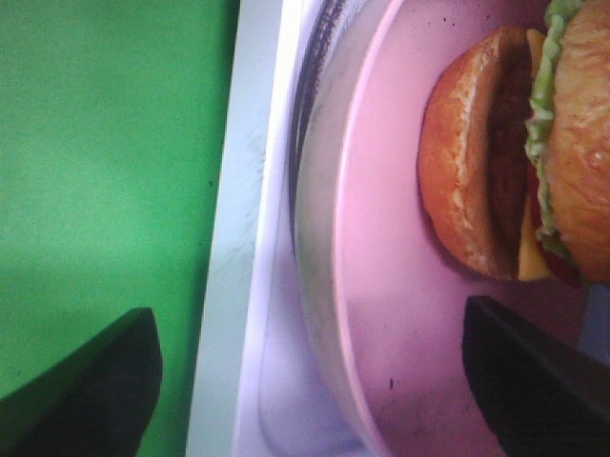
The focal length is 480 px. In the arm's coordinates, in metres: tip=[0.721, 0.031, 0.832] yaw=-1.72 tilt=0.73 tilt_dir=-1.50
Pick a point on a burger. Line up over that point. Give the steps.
Burger: at (513, 157)
Spot straight below the gripper: (154, 256)
Error right in the image: about 0.102 m
Error up in the image: about 0.039 m
Image right, in the arm's axes = (cos(yaw), sin(yaw)) = (cos(-1.72), sin(-1.72)) = (-0.149, -0.989)
Image up, in the arm's axes = (-sin(yaw), cos(yaw)) = (0.989, -0.149)
Move = error right * image right + error up * image up = 0.102 * (-0.149, -0.989) + 0.039 * (0.989, -0.149) = (0.023, -0.107) m
Target = tip + move = (0.721, 0.031) + (0.023, -0.107) = (0.744, -0.076) m
Distance to move = sqrt(0.023^2 + (-0.107)^2) = 0.109 m
Lined up before the move (within 0.02 m)? 0.109 >= 0.02, so no
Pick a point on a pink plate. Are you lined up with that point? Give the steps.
Pink plate: at (384, 290)
Spot straight below the gripper: (154, 256)
Error right in the image: about 0.067 m
Error up in the image: about -0.014 m
Image right, in the arm's axes = (cos(yaw), sin(yaw)) = (cos(-1.72), sin(-1.72)) = (-0.149, -0.989)
Image up, in the arm's axes = (-sin(yaw), cos(yaw)) = (0.989, -0.149)
Move = error right * image right + error up * image up = 0.067 * (-0.149, -0.989) + (-0.014) * (0.989, -0.149) = (-0.024, -0.064) m
Target = tip + move = (0.721, 0.031) + (-0.024, -0.064) = (0.697, -0.033) m
Distance to move = sqrt((-0.024)^2 + (-0.064)^2) = 0.068 m
Lined up (within 0.02 m)? 0.068 >= 0.02, so no
